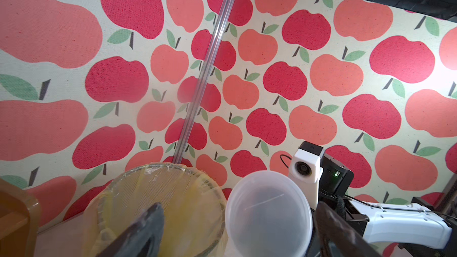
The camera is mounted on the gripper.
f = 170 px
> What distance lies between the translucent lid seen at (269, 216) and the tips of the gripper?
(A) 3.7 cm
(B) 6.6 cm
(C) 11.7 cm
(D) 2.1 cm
(A)
